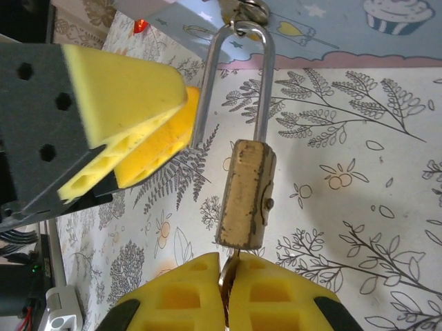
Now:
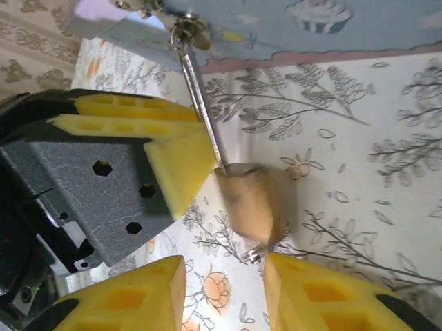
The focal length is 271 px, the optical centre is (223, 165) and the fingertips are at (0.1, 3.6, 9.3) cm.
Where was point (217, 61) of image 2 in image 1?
[261, 56]
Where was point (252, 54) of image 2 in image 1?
[302, 51]
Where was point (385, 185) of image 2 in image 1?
[439, 205]
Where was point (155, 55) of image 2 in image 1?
[196, 44]
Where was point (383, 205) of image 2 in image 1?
[436, 225]
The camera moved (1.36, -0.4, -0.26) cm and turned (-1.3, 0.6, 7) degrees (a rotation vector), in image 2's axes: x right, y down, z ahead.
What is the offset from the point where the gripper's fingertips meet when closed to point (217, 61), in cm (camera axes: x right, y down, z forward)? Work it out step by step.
Match in image 1: (261, 56)
Lens distortion: small
With the camera's turn undone = (261, 56) rotated by (1.3, -0.6, -7) degrees = (244, 45)
Parallax in x = 244 - 217 = 27 px
Pixels from centre = 244 - 223 = 21 px
Depth = (focal length * move right - pixels from centre * move ahead) / parallax = (271 * 1.36 - 21 * (-0.26)) / 27 = (368.56 - (-5.46)) / 27 = 374.02 / 27 = 13.9 cm
Right of the camera = (x - centre x) * depth / focal length = (217 - 223) * 13.9 / 271 = -0.3 cm
Down from the camera = (y - centre y) * depth / focal length = (61 - 165) * 13.9 / 271 = -5.3 cm
From the fingertips = (right, down, depth) - fingertips = (-0.3, -5.3, 13.9) - (0.1, 3.6, 9.3) = (-0.4, -8.9, 4.6) cm
Between the fingers? no
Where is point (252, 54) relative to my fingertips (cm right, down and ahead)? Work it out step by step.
Match in image 1: (302, 51)
Lens distortion: small
With the camera's turn undone = (302, 51) rotated by (1.3, -0.6, -7) degrees = (285, 35)
Parallax in x = 285 - 252 = 33 px
Pixels from centre = 285 - 223 = 62 px
Depth = (focal length * move right - pixels from centre * move ahead) / parallax = (271 * 1.36 - 62 * (-0.26)) / 33 = (368.56 - (-16.12)) / 33 = 384.68 / 33 = 11.7 cm
Right of the camera = (x - centre x) * depth / focal length = (252 - 223) * 11.7 / 271 = 1.3 cm
Down from the camera = (y - centre y) * depth / focal length = (54 - 165) * 11.7 / 271 = -4.8 cm
From the fingertips = (right, down, depth) - fingertips = (1.3, -4.8, 11.7) - (0.1, 3.6, 9.3) = (1.2, -8.4, 2.4) cm
Between the fingers? no
